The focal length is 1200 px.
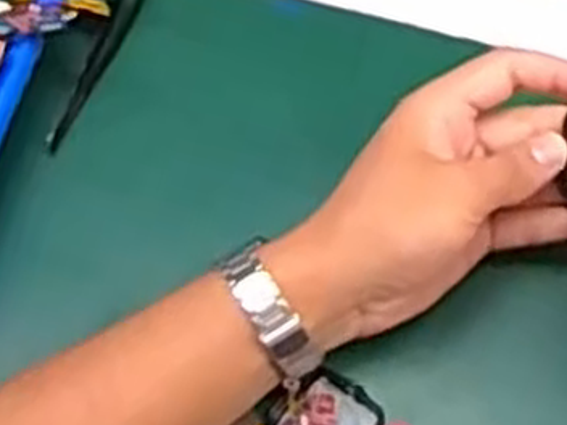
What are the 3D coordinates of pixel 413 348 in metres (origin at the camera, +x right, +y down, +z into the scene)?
(0.055, 0.057, 0.501)

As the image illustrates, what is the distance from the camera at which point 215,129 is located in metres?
0.58

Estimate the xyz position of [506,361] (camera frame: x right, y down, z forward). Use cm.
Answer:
(9.4, 6.3, 49.5)

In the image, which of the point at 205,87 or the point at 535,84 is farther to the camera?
the point at 205,87

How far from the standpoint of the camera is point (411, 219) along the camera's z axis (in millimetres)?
447

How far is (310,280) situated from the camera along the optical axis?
0.45 metres

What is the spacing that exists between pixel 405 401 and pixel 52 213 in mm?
186

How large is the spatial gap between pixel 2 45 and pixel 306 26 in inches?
5.75

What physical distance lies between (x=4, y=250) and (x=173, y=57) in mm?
123

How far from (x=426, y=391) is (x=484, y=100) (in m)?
0.12

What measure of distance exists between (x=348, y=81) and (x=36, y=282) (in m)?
0.18

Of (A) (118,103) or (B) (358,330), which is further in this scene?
(A) (118,103)

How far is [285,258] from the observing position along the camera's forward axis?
1.496 ft

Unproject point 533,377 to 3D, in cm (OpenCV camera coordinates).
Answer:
(10.5, 6.9, 49.0)

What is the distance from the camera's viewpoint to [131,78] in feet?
1.91

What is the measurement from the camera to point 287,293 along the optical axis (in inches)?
17.84

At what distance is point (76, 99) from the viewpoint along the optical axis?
56.6 centimetres

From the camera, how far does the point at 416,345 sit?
50.2 cm

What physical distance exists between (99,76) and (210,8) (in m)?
0.07

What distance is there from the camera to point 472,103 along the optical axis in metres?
0.47

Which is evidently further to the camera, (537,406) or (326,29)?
(326,29)
